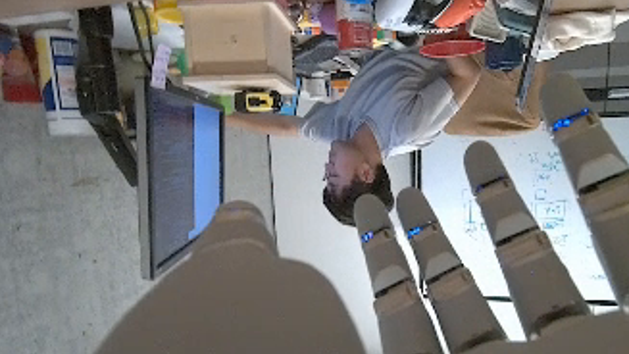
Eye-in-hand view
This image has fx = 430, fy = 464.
Depth difference? the spot at (x=185, y=195) vs. the spot at (x=114, y=62). Use centimetres. Leave out the unit. -> 31.7
does the spot at (x=187, y=101) exceed 46 cm in distance from the camera -> Yes
What is the true 3D distance from the spot at (x=125, y=204) to the spot at (x=41, y=214) (centimetres)? Leave out the unit. -> 29.1
